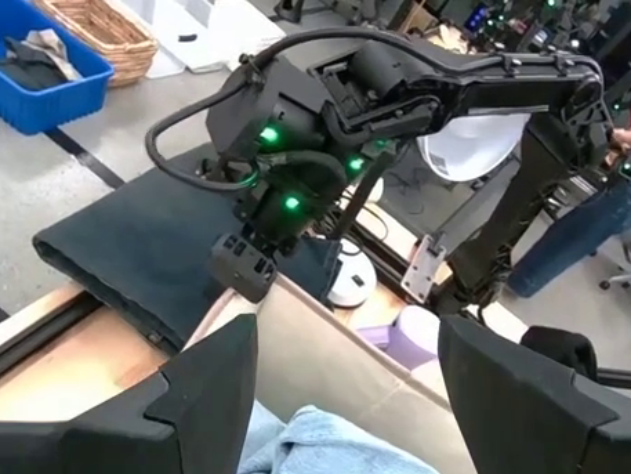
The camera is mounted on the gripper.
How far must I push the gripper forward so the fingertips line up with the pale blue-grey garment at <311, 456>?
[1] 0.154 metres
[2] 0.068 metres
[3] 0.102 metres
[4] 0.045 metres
3
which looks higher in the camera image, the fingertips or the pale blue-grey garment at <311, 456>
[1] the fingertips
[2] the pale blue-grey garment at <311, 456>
1
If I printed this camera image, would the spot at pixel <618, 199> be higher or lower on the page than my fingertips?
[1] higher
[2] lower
1
